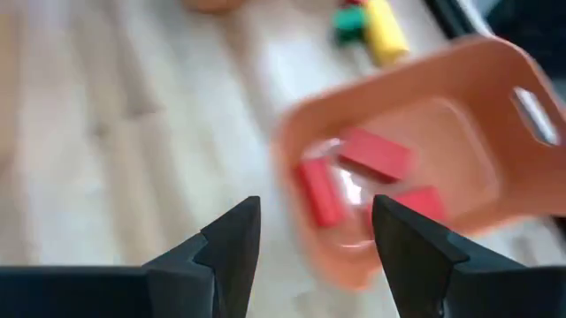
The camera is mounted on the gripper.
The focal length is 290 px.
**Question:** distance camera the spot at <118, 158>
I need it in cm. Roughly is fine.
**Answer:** Its depth is about 31 cm.

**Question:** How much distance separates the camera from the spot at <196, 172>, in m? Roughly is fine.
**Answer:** Maybe 0.30 m.

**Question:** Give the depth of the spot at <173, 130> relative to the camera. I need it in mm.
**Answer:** It's 308 mm away.

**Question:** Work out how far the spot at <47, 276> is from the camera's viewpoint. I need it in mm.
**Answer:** The depth is 34 mm.

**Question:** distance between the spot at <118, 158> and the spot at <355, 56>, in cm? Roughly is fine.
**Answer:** That's roughly 28 cm.

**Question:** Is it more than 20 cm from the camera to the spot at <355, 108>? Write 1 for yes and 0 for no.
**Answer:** 1

